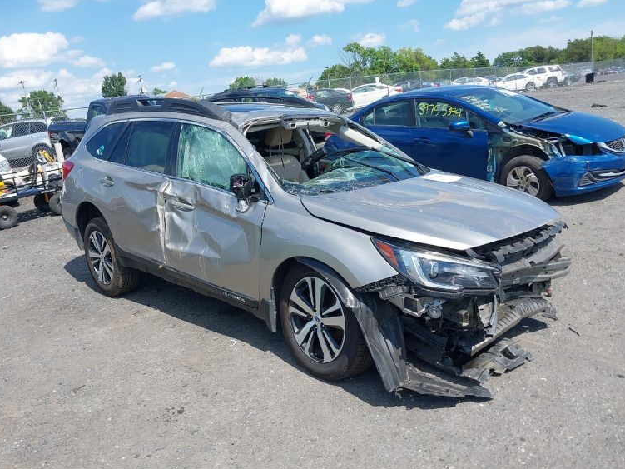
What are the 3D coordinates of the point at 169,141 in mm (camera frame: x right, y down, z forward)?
(-1231, -801, 5137)

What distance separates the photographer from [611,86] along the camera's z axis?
3373cm

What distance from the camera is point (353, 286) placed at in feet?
11.9

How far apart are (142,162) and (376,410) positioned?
10.2 ft

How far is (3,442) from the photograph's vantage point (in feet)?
12.2

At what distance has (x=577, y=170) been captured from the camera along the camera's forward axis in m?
7.67

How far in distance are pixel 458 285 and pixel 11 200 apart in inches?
375

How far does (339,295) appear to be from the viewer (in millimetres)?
3711

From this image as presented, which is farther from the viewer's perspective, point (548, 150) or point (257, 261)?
point (548, 150)

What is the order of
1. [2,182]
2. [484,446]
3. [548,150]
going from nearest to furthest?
[484,446] < [548,150] < [2,182]

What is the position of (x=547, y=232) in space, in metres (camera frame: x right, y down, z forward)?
(1.64, -0.01, 4.15)

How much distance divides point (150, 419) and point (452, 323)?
2.01 m

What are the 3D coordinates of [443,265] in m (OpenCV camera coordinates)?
(0.78, 0.18, 3.52)

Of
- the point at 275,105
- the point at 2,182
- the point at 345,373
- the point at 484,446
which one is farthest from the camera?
the point at 2,182

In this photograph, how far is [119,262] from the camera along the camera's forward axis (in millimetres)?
5799

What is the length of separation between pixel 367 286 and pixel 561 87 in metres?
41.4

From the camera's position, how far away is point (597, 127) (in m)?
8.14

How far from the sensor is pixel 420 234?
3602 millimetres

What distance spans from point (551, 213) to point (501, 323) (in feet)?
3.25

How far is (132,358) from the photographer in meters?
4.74

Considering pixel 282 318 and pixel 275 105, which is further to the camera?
pixel 275 105

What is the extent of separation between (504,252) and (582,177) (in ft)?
15.3

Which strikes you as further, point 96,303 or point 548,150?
point 548,150
